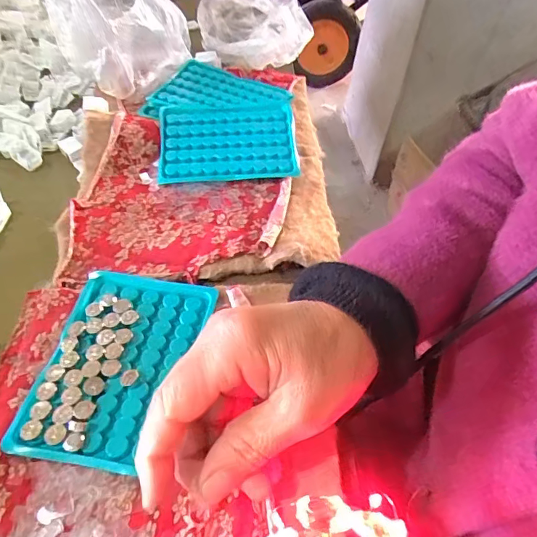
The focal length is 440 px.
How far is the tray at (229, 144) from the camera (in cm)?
43.3
